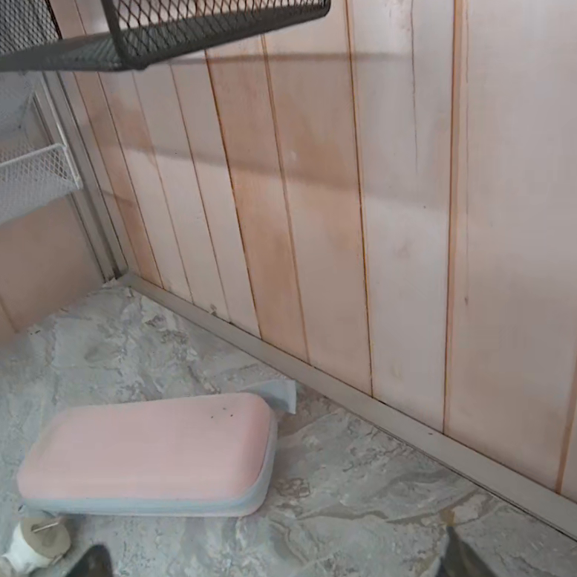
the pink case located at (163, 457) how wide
Something like 72 millimetres.
